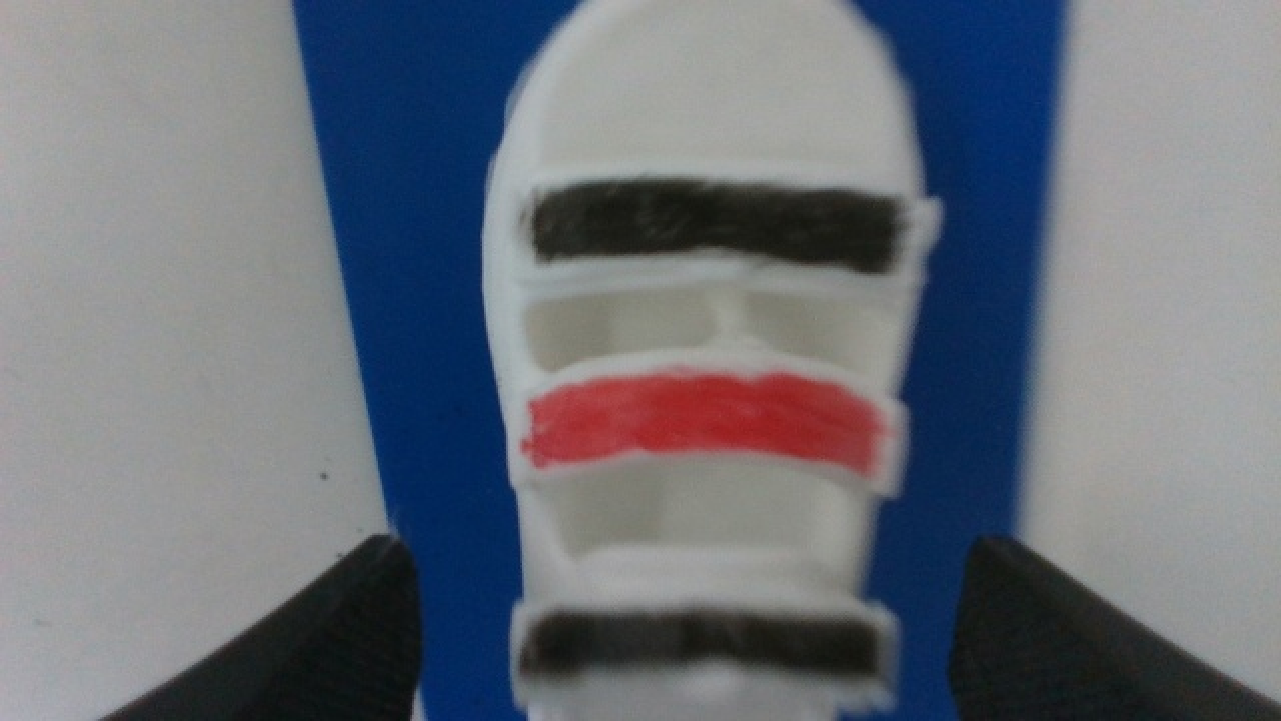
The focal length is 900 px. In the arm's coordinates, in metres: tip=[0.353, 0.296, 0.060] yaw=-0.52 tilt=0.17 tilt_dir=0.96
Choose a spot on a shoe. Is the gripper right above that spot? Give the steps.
Shoe: at (699, 301)
Spot straight below the gripper: (691, 600)
Gap right in the image ≈ 0.001 m
Gap up in the image ≈ 0.039 m
Image right, in the arm's axes = (cos(yaw), sin(yaw)) = (cos(-0.52), sin(-0.52)) = (0.868, -0.497)
Image up, in the arm's axes = (-sin(yaw), cos(yaw)) = (0.497, 0.868)
Move = gap right × image right + gap up × image up = 0.001 × (0.868, -0.497) + 0.039 × (0.497, 0.868) = (0.020, 0.033) m
Goal = tip + move = (0.353, 0.296) + (0.020, 0.033) = (0.373, 0.329) m
Length of the move = √(0.020² + 0.033²) = 0.039 m
Lined up (within 0.02 m)? 0.039 ≥ 0.02, so no
